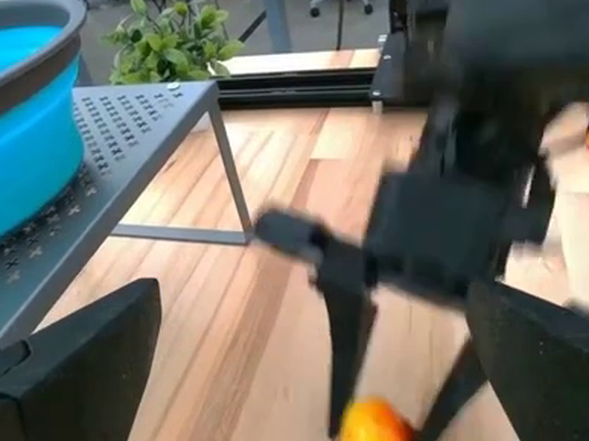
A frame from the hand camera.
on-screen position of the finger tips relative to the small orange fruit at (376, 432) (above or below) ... above
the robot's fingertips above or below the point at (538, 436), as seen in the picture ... above
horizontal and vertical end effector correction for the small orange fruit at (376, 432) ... 38 mm right, then 116 mm down
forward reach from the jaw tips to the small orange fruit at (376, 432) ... 85 mm
